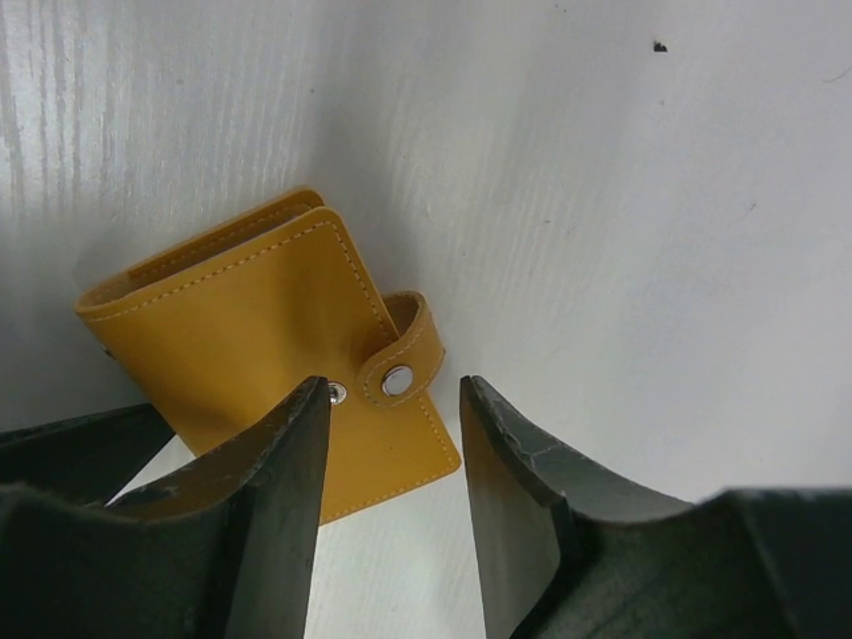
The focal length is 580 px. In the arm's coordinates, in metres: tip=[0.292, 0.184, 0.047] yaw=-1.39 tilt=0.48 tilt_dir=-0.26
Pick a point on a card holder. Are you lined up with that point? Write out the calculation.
Card holder: pixel (250, 312)
Where the gripper would land: (388, 374)
Error right in the picture ≈ -0.034 m
Error up in the picture ≈ 0.018 m
Picture right, in the arm's axes = (cos(yaw), sin(yaw)) = (cos(-1.39), sin(-1.39)) = (0.180, -0.984)
Picture up, in the arm's axes = (-sin(yaw), cos(yaw)) = (0.984, 0.180)
Move = error right * picture right + error up * picture up = -0.034 * (0.180, -0.984) + 0.018 * (0.984, 0.180) = (0.012, 0.037) m
Goal = tip + move = (0.292, 0.184) + (0.012, 0.037) = (0.304, 0.221) m
Distance to move = sqrt(0.012^2 + 0.037^2) = 0.039 m
Lined up (within 0.02 m)? 0.039 >= 0.02, so no
